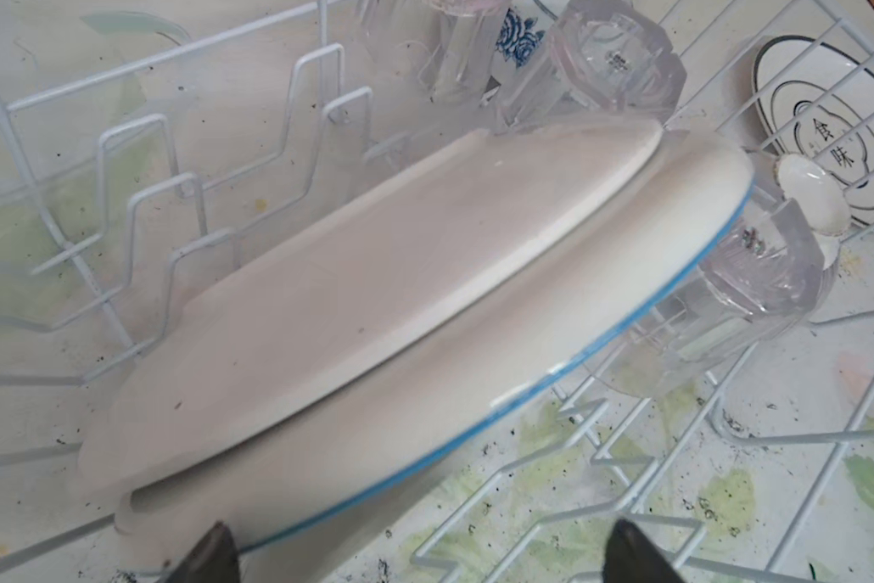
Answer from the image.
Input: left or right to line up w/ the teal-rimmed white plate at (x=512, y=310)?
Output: Right
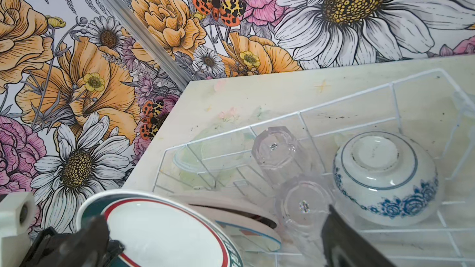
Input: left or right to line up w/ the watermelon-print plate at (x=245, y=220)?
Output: Right
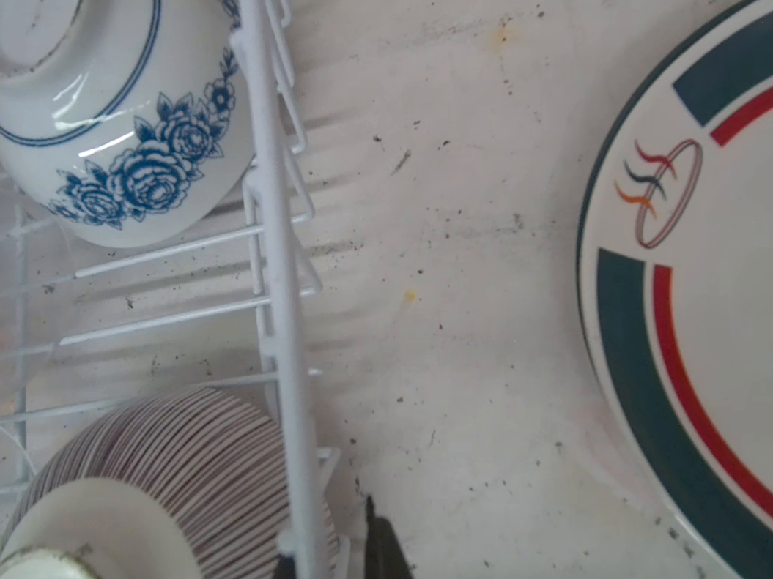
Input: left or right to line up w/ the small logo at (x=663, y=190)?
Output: Right
